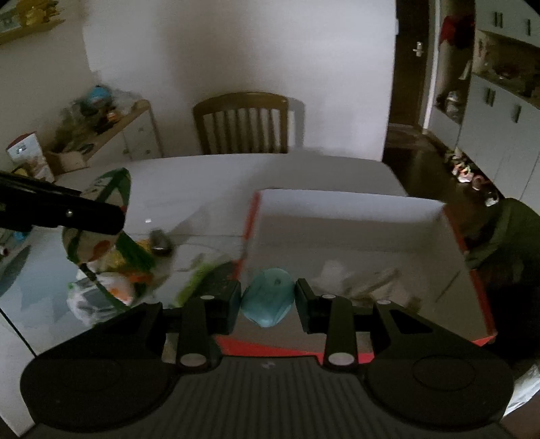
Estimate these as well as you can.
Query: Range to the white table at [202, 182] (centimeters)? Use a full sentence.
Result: From where the picture was taken, the white table at [202, 182] is about 56.2 cm away.
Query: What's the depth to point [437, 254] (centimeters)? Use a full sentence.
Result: From where the picture was taken, point [437, 254] is about 31.2 cm away.
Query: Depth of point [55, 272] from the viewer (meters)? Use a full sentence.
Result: Point [55, 272] has a depth from the camera of 0.386 m.
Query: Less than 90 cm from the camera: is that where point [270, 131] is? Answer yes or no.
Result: No.
